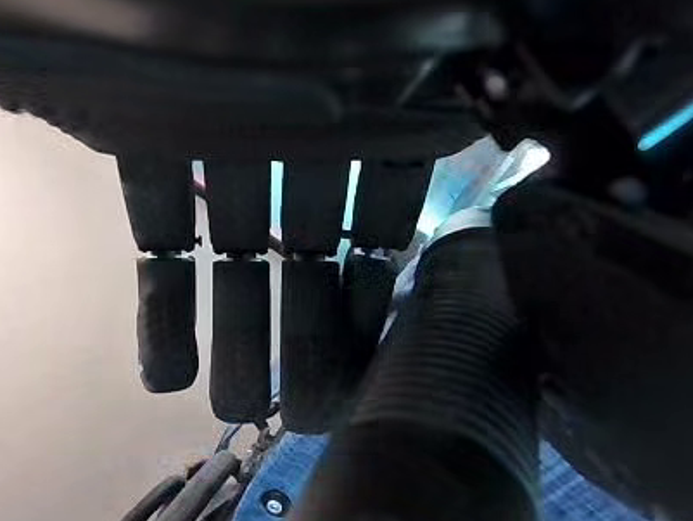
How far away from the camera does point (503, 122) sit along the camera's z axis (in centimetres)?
6.7

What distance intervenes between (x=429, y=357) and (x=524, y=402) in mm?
15

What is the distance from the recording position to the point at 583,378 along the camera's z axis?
65mm

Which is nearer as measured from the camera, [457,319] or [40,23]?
[40,23]

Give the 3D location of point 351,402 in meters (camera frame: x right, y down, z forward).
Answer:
(0.001, 0.023, 0.082)

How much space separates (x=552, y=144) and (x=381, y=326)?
0.234 feet

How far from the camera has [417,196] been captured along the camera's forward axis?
0.392 ft

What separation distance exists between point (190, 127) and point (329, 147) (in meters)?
0.020

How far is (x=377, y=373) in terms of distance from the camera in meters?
0.080

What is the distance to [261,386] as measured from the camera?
0.126 metres

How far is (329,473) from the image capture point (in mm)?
67

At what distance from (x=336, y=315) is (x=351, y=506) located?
7.0cm

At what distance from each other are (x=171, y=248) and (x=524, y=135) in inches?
3.55

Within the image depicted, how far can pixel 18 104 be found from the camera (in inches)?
2.54

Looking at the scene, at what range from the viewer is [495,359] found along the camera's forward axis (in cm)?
7.4

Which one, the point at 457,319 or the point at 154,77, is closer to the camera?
the point at 154,77

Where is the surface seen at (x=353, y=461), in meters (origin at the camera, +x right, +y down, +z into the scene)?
(0.001, 0.026, 0.066)

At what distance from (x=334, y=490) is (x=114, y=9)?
0.057 meters

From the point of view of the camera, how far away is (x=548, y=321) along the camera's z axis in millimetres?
67

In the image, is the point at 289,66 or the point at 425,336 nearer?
the point at 289,66

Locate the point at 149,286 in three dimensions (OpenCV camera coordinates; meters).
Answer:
(-0.052, 0.007, 0.134)
